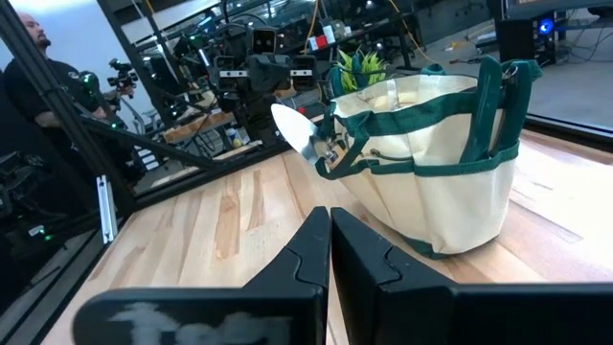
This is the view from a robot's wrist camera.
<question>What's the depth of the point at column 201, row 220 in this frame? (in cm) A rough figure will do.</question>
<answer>56</answer>
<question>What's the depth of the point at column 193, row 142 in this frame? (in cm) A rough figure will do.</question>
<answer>167</answer>
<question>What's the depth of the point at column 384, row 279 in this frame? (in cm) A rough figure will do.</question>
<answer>6</answer>
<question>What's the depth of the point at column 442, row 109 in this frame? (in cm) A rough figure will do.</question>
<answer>23</answer>
